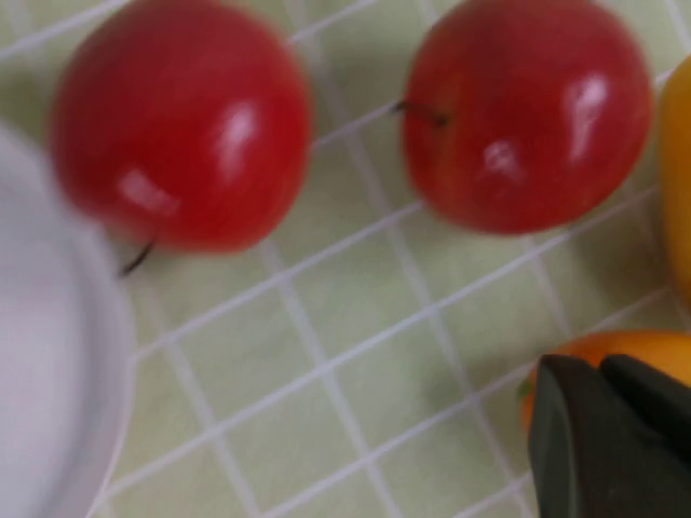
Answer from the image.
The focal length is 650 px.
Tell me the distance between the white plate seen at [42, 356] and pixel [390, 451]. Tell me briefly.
Taking depth into account, the white plate seen at [42, 356] and pixel [390, 451] are 5.6 inches apart.
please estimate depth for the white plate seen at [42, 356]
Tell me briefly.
The range from the camera to the white plate seen at [42, 356] is 9.9 inches.
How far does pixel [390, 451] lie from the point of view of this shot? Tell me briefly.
The distance between the lens and pixel [390, 451] is 10.6 inches.
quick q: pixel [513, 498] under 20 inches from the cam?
Yep.
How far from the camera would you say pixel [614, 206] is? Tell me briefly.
Measured from the camera, pixel [614, 206] is 10.8 inches away.
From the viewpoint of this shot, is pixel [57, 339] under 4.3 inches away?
Nope.
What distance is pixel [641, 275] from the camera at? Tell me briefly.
The distance from the camera to pixel [641, 275] is 10.9 inches.
